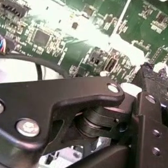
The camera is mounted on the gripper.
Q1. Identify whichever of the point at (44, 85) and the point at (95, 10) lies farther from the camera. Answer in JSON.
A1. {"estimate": "point at (95, 10)"}

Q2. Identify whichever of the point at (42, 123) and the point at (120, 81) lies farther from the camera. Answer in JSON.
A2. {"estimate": "point at (120, 81)"}

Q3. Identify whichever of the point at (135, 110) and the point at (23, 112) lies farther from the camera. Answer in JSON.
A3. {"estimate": "point at (135, 110)"}

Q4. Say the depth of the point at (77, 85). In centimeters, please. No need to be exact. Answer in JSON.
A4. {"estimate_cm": 11}

